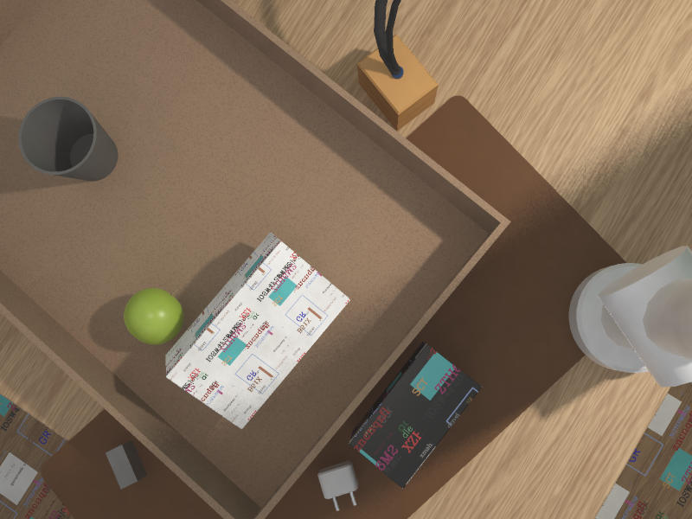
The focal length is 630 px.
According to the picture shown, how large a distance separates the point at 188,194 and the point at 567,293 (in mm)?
436

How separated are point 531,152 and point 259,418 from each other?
16.58 inches

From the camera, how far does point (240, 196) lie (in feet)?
2.326

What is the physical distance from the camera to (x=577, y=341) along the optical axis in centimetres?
66.2

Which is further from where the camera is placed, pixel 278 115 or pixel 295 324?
pixel 278 115

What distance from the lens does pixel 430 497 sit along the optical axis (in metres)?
0.666

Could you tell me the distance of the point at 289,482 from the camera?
1.974 feet

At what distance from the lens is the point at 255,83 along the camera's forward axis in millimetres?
722

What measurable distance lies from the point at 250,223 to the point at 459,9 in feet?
1.132

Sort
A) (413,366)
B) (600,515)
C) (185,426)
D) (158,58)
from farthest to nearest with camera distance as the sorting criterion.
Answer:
(600,515) → (158,58) → (185,426) → (413,366)

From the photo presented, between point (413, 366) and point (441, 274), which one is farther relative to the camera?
point (441, 274)

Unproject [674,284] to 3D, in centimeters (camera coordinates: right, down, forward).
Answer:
(26.3, 2.0, 50.2)

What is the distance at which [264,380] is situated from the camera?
0.622 metres

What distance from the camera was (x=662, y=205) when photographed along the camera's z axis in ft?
2.246

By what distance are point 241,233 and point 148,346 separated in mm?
163

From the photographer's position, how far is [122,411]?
24.67 inches

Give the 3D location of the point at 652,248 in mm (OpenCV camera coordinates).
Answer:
(334, -12, 680)

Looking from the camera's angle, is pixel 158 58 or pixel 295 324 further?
pixel 158 58

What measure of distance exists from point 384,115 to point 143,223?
0.989 ft

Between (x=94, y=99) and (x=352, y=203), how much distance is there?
328 millimetres

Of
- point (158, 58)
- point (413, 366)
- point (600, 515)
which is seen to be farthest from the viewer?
point (600, 515)

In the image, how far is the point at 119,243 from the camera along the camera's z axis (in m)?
0.712

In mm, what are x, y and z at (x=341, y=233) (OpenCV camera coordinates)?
(-5, -29, 698)
